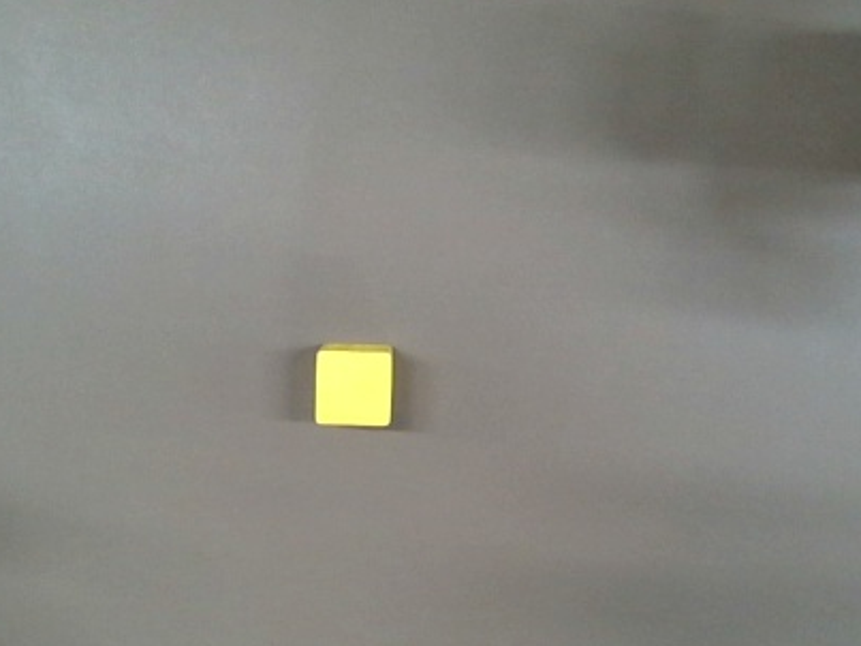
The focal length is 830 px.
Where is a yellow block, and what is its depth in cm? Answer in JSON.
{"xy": [351, 375], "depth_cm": 54.2}
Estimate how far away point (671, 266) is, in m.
0.581
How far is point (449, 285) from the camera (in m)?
0.585
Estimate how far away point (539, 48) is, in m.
0.560
